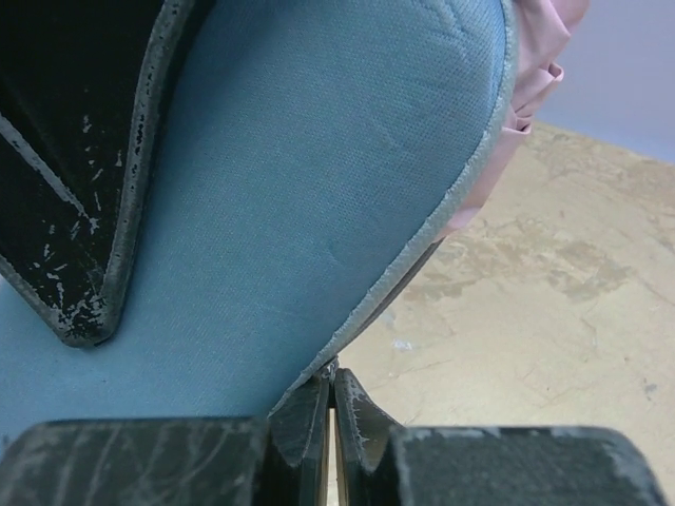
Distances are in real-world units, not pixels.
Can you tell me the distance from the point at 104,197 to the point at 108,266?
16mm

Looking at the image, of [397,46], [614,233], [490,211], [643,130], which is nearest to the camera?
[397,46]

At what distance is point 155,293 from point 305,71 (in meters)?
0.060

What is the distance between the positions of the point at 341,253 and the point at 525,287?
1.294 feet

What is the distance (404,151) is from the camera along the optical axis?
8.9 centimetres

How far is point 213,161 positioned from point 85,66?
0.096 ft

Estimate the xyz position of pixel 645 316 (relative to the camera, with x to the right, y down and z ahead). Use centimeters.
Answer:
(27.1, 5.6, 39.7)

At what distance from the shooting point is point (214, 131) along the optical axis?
93 millimetres

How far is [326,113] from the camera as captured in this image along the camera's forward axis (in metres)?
0.088

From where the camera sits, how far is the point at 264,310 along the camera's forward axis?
10.4 centimetres

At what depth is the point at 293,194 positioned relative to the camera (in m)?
0.094

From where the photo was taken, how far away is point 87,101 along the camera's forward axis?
90 mm

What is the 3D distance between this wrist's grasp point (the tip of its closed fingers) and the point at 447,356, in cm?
27.2

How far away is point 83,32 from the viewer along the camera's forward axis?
8.5cm

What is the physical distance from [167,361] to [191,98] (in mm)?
61

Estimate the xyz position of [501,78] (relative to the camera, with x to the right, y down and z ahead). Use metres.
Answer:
(0.031, -0.033, 0.087)

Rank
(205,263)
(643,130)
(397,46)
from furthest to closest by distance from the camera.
(643,130) → (205,263) → (397,46)

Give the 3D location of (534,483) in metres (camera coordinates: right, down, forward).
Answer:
(0.013, 0.015, 0.030)

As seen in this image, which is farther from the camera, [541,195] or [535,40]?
[541,195]

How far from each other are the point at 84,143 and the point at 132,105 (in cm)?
1.3

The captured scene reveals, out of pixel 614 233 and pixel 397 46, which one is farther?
pixel 614 233

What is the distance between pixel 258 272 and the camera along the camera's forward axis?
0.102 meters

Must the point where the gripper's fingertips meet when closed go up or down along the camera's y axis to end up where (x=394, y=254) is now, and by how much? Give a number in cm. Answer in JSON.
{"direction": "up", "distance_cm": 3.8}

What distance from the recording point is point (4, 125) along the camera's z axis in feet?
0.295

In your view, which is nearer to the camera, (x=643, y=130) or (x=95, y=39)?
(x=95, y=39)

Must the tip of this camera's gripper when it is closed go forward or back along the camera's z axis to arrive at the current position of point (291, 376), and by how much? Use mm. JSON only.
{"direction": "back", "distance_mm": 33}

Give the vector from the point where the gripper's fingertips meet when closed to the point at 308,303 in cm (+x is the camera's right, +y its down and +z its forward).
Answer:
(-0.5, -2.6, -4.2)
